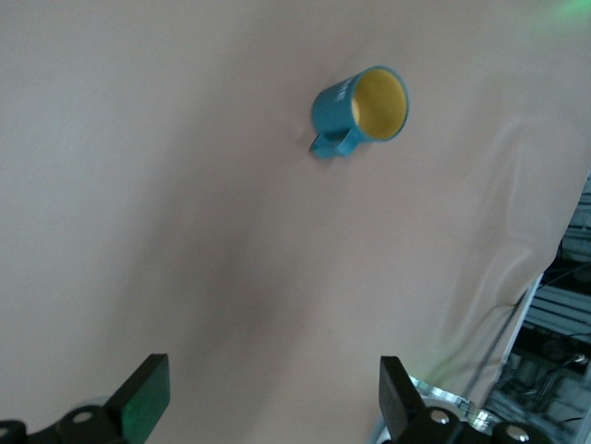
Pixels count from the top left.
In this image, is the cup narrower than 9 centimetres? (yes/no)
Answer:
Yes.
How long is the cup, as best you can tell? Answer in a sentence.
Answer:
My estimate is 11.3 centimetres.
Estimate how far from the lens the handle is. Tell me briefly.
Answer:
Approximately 42.8 centimetres.
